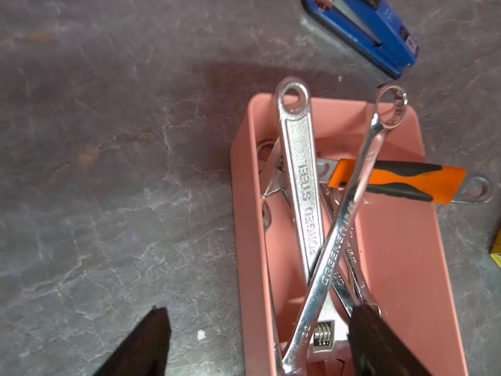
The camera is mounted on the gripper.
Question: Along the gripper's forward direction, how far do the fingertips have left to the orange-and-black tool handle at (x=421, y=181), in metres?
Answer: ~0.126 m

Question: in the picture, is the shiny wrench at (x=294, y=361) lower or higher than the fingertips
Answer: Lower

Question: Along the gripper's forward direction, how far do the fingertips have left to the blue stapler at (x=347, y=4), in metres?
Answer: ~0.288 m

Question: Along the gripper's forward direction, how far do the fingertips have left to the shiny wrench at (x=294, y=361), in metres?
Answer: ~0.063 m

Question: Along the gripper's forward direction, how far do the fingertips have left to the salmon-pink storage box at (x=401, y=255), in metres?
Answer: ~0.127 m

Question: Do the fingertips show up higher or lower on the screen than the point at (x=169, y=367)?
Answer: Higher

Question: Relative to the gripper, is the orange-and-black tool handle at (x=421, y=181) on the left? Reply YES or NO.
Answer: NO

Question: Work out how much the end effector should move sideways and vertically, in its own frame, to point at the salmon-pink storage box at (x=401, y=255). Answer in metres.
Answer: Right by 0.129 m and down by 0.098 m

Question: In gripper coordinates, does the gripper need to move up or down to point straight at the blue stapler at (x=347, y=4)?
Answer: Up

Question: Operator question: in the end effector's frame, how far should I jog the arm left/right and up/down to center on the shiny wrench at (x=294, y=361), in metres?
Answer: Right by 0.026 m and down by 0.136 m

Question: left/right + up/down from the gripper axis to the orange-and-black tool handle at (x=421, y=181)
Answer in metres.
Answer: Right by 0.127 m and down by 0.024 m

